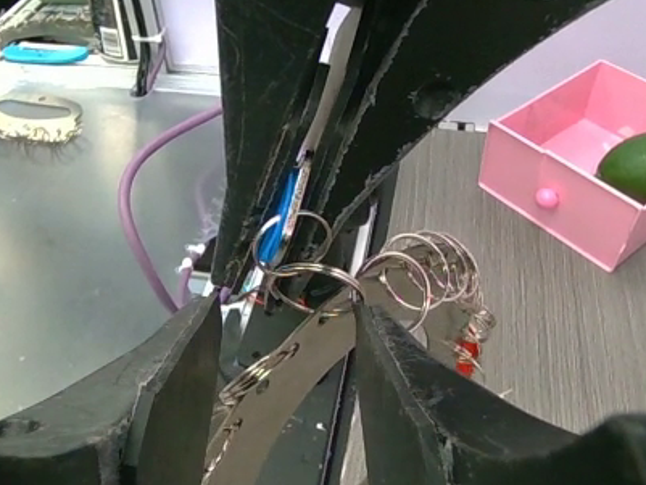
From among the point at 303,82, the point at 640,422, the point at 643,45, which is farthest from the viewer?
the point at 643,45

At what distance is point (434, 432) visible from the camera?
0.073 m

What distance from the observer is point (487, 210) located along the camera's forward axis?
1.953ft

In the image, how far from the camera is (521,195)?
0.579m

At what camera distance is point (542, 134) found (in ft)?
2.093

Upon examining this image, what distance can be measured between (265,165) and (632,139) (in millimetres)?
526

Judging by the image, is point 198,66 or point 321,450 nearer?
point 321,450

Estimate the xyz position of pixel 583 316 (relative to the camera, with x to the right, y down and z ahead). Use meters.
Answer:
(0.207, 0.059, 0.509)

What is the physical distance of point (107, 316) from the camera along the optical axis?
51.2 centimetres

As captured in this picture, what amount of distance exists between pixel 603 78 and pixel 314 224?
0.592 metres

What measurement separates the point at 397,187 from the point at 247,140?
50.5cm

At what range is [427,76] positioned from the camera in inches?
4.13

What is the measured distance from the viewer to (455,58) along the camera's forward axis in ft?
0.327

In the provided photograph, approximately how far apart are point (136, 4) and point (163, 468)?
712mm

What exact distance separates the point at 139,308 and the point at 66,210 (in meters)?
0.154

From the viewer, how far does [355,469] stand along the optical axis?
1.393 feet

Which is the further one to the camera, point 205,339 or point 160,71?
point 160,71

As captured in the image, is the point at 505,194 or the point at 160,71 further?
the point at 160,71

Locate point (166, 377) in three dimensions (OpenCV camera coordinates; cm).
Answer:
(-2.3, 2.0, 9.3)

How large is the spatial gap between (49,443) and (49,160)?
0.659m

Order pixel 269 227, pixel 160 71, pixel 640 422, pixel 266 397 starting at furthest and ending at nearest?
1. pixel 160 71
2. pixel 266 397
3. pixel 269 227
4. pixel 640 422

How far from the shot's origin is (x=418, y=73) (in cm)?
10.4

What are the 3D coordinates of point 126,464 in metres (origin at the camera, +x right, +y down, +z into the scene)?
(-0.022, 0.025, 0.069)
